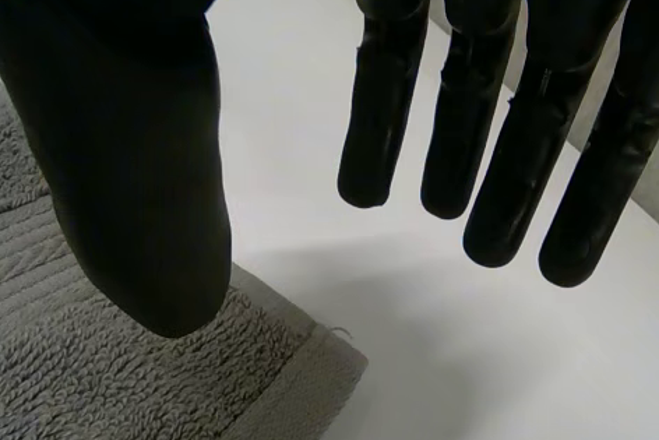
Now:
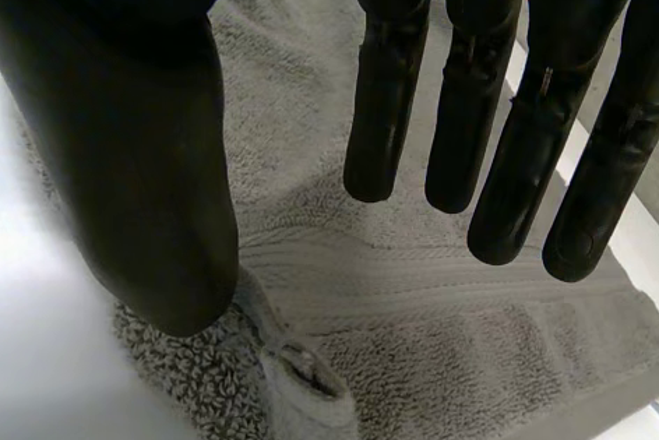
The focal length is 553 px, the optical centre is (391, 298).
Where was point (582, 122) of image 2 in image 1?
hidden
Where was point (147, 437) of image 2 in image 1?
out of view
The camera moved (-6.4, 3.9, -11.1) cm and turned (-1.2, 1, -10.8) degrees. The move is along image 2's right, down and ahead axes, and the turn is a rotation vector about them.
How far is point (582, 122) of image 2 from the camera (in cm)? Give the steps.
In image 1: hidden, so can't triangulate
Depth by eye ≈ 69.0 cm
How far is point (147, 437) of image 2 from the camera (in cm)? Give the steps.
In image 1: out of view, so can't triangulate
Depth by eye ≈ 13.2 cm
